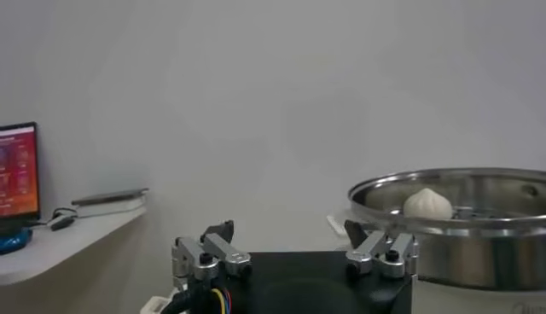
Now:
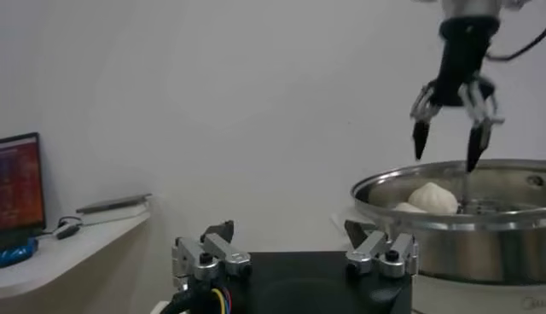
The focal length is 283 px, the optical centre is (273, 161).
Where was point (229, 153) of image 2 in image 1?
[228, 151]
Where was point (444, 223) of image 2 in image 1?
[439, 228]
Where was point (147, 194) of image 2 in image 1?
[143, 188]
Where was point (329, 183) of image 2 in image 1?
[326, 186]
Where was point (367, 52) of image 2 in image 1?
[369, 57]
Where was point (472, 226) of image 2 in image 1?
[466, 232]
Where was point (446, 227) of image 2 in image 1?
[441, 232]
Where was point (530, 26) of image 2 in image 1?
[529, 39]
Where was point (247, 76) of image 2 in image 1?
[249, 75]
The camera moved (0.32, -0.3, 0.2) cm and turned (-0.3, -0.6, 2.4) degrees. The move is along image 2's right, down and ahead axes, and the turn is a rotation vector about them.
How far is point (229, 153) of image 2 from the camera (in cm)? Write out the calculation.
Same point in image 1: (228, 151)
Lens distortion: small
With the camera's turn undone = (228, 151) rotated by (0.3, 0.6, -2.4) degrees = (231, 151)
Parallax in x = 231 - 229 = 2 px, too small to triangulate
Depth ≈ 69.4 cm
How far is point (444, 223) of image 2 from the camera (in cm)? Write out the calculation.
Same point in image 1: (439, 228)
Lens distortion: small
With the camera's turn undone = (439, 228) rotated by (0.3, 0.6, -2.4) degrees = (445, 220)
Parallax in y = 220 - 223 = -3 px, too small to triangulate
Depth ≈ 28.5 cm
